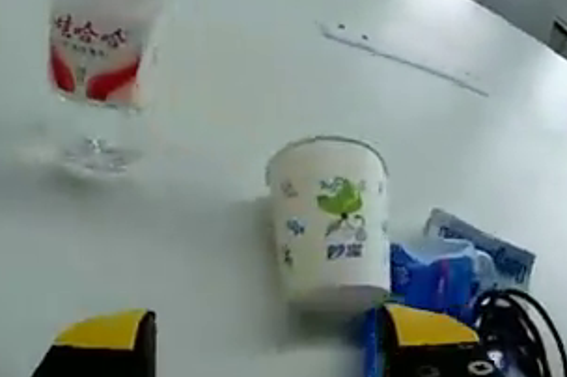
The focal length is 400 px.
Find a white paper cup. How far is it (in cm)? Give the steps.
Pixel: (327, 181)
Edges: (325, 136), (331, 308)
Apparent size = √((331 − 325)² + (308 − 136)²) = 172 px
Physical size ≈ 8.8 cm
Depth = focal length × physical size / apparent size = 400 × 8.8 / 172 = 20.5 cm
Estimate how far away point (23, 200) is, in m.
0.18
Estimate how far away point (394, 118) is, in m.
0.37
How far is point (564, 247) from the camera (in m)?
0.33
